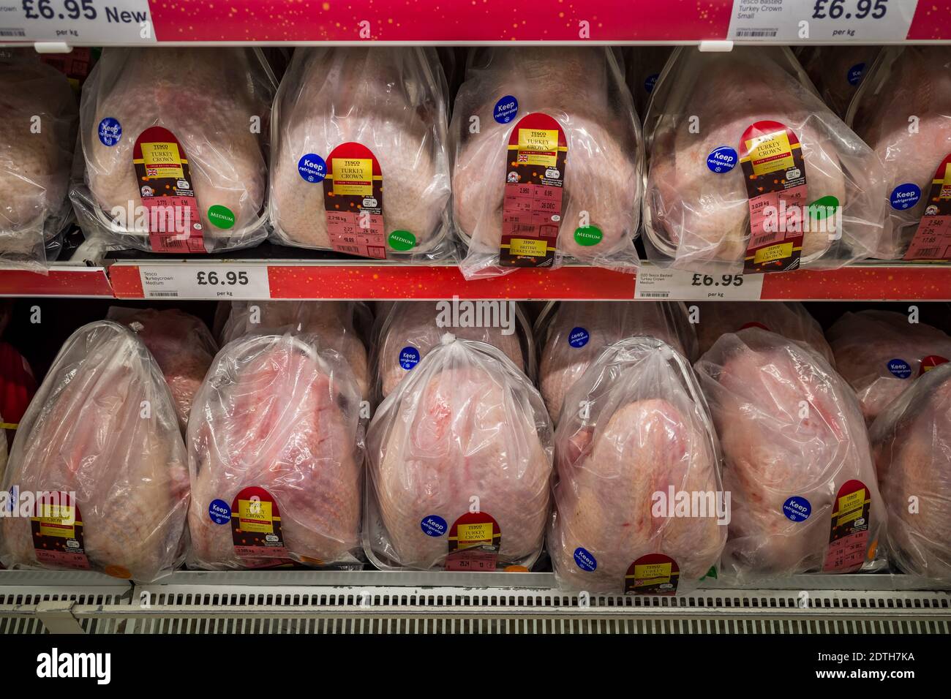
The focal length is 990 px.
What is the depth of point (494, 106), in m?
1.02
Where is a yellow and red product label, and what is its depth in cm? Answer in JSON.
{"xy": [533, 192], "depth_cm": 99.2}
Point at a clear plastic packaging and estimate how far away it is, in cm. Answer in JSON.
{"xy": [790, 461], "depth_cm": 106.9}
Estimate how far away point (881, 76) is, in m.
1.05
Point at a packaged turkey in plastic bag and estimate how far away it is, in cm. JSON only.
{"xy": [637, 475], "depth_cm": 104.0}
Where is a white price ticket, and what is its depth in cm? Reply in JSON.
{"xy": [205, 281], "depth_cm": 104.8}
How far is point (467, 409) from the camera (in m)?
1.08
